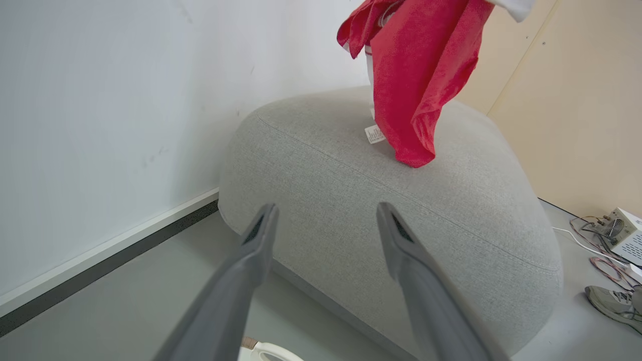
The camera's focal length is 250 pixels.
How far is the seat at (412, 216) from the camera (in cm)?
36.3
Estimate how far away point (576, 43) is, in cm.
103.8
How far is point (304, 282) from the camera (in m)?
0.439
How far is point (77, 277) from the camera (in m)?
0.380
